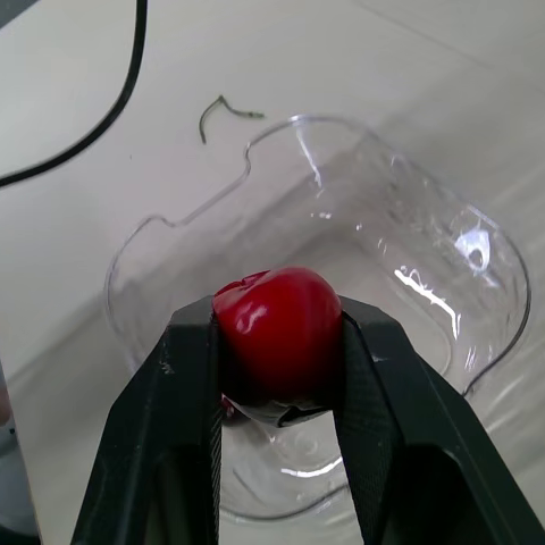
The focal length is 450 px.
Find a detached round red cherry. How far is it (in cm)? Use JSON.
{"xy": [278, 315], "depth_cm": 7.6}
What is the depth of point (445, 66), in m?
0.294
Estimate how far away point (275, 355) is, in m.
0.076
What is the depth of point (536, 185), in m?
0.232
